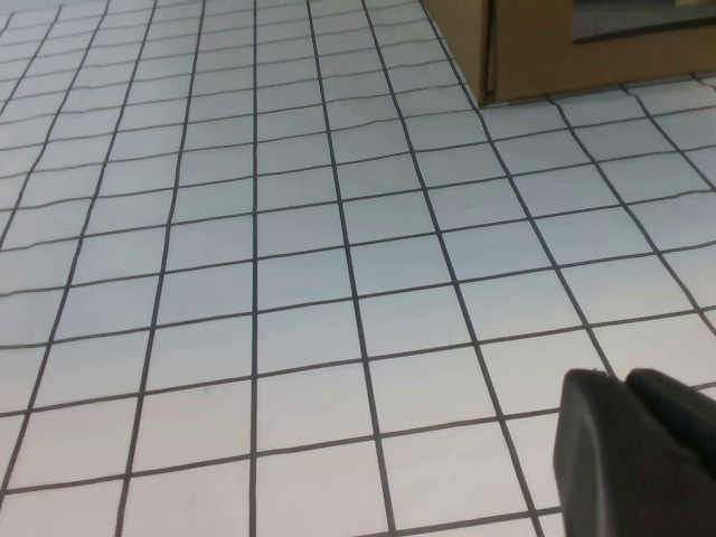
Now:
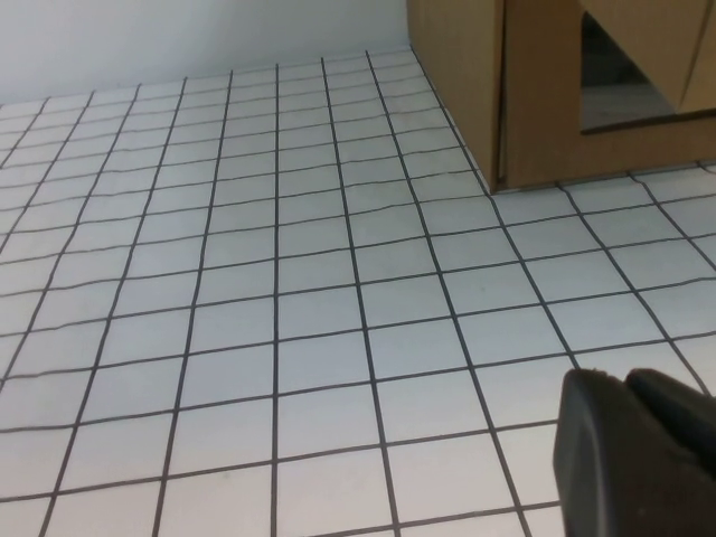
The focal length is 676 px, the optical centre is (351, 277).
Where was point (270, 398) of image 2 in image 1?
[249, 315]
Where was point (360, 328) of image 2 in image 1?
[342, 245]
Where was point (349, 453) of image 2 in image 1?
[330, 368]
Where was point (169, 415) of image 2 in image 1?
[145, 333]
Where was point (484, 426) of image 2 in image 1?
[468, 340]
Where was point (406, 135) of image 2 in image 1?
[391, 49]
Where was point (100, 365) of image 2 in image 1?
[72, 284]
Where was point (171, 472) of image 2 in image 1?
[148, 388]
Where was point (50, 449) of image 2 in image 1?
[23, 367]
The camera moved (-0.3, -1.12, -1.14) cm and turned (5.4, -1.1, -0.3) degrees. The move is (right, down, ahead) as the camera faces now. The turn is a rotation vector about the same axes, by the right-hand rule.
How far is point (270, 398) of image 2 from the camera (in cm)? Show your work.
Same point in image 1: (249, 315)
Lens distortion: small
Without the rotation = (249, 315) rotated by (-5.4, 1.1, 0.3) degrees = (261, 379)
Parallax in y = 379 - 398 = -19 px
Pixels from centre = 379 - 277 = 102 px
Depth = (focal length * move down - pixels from centre * move ahead) / parallax = (676 * (-1.12) - 102 * (-1.14)) / (-19) = (-757.12 - (-116.28)) / (-19) = -640.84 / (-19) = 33.7 cm
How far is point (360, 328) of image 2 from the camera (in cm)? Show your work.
Same point in image 1: (342, 245)
Lens distortion: small
Without the rotation = (342, 245) rotated by (-5.4, 1.1, 0.3) degrees = (355, 309)
Parallax in y = 309 - 328 = -19 px
Pixels from centre = 309 - 277 = 32 px
Depth = (focal length * move down - pixels from centre * move ahead) / parallax = (676 * (-1.12) - 32 * (-1.14)) / (-19) = (-757.12 - (-36.48)) / (-19) = -720.64 / (-19) = 37.9 cm
